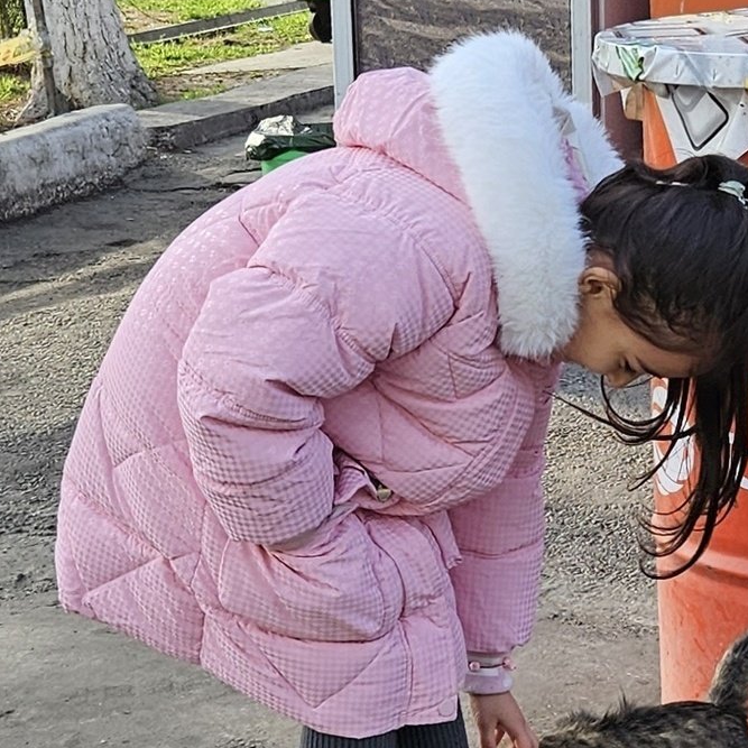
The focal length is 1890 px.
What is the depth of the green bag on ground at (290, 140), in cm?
734.0
